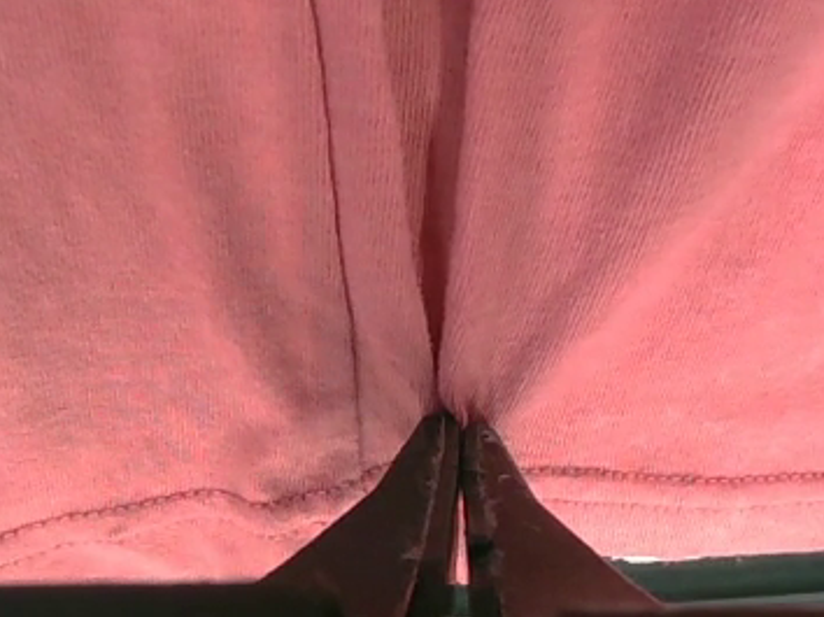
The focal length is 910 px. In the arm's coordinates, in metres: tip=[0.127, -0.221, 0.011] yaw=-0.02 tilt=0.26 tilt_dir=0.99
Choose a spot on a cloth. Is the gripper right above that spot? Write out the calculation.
Cloth: pixel (727, 131)
Going straight down, the gripper lands at: (459, 436)
Gap right in the picture ≈ 0.035 m
Gap up in the picture ≈ 0.055 m
Picture right, in the arm's axes = (cos(yaw), sin(yaw)) = (cos(-0.02), sin(-0.02)) = (1.000, -0.020)
Picture up, in the arm's axes = (-sin(yaw), cos(yaw)) = (0.020, 1.000)
Move = gap right · picture right + gap up · picture up = 0.035 · (1.000, -0.020) + 0.055 · (0.020, 1.000) = (0.036, 0.054) m
Target = tip + move = (0.127, -0.221) + (0.036, 0.054) = (0.163, -0.167) m
Length of the move = √(0.036² + 0.054²) = 0.065 m
Lined up (within 0.02 m)? 0.065 ≥ 0.02, so no
